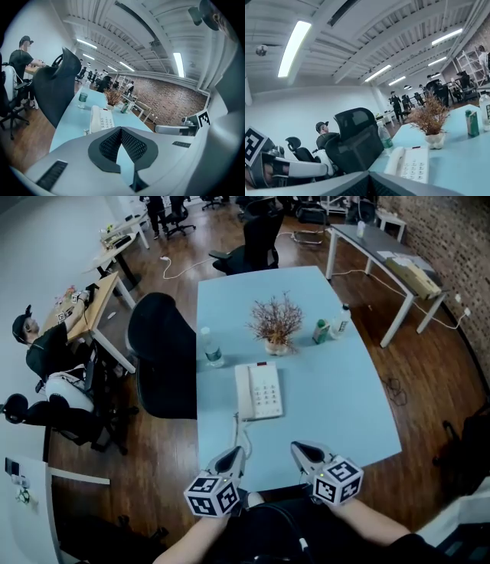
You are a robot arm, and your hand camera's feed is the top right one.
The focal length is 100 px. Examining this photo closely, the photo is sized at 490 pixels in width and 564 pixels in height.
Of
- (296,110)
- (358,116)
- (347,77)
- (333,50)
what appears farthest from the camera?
(347,77)

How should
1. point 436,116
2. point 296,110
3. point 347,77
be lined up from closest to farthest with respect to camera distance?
point 436,116 → point 296,110 → point 347,77

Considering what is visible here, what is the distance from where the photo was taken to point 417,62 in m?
4.258

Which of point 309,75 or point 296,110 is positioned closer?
point 296,110

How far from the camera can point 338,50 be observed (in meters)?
2.573

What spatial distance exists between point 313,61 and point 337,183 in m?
3.093

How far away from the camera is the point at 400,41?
10.389 ft

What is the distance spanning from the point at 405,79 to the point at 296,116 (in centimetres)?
476.8

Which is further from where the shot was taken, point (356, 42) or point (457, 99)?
point (457, 99)

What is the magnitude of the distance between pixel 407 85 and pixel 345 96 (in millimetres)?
3031

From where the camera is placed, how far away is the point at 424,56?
4.096 m

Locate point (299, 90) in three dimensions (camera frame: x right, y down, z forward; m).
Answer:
(-1.948, -0.307, 2.516)

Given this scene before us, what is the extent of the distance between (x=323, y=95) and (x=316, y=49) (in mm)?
1385

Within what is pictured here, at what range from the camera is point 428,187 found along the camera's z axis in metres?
0.051

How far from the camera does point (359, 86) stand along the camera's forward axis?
4.558m

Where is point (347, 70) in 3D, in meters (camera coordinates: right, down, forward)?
(-0.648, -0.907, 3.225)

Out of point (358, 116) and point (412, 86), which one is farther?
point (412, 86)

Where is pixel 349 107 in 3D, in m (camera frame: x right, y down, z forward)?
(-0.670, 0.334, 3.587)

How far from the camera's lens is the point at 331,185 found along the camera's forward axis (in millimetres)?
61

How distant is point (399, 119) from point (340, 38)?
354.5 cm

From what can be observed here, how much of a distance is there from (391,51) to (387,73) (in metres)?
1.412

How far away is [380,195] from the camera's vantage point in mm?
62

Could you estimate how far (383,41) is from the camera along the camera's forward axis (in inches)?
99.15
